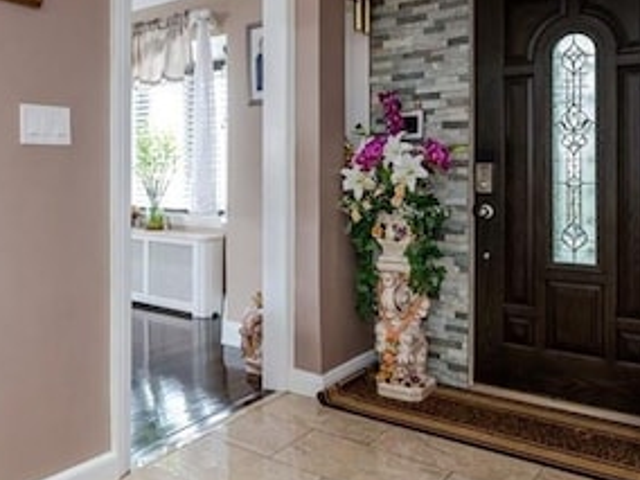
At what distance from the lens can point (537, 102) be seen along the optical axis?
3.03m

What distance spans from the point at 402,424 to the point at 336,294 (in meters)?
0.77

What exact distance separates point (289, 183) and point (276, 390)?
111 cm

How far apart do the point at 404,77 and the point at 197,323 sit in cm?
246

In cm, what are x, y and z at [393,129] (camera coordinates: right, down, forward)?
(39, -61, 329)

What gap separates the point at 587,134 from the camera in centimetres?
294

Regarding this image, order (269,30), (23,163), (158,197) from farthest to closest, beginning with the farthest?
(158,197), (269,30), (23,163)

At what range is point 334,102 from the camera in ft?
10.8

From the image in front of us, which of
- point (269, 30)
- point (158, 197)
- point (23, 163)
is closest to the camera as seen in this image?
point (23, 163)

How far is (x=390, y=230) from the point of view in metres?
3.13

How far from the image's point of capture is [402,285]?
3183 mm

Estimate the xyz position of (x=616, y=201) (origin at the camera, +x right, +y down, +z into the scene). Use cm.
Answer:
(138, -20, 291)

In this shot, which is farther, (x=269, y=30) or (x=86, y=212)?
(x=269, y=30)

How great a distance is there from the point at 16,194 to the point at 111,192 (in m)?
0.37

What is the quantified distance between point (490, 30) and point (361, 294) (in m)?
1.57

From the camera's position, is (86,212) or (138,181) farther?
(138,181)

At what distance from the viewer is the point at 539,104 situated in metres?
3.03

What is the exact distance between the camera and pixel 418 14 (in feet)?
10.9

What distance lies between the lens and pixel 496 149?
10.4 feet

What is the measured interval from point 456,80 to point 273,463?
2085 mm

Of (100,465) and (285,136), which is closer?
(100,465)

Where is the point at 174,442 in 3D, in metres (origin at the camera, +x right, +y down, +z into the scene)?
(-0.64, 0.86, 2.73)

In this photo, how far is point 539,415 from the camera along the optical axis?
9.99 feet
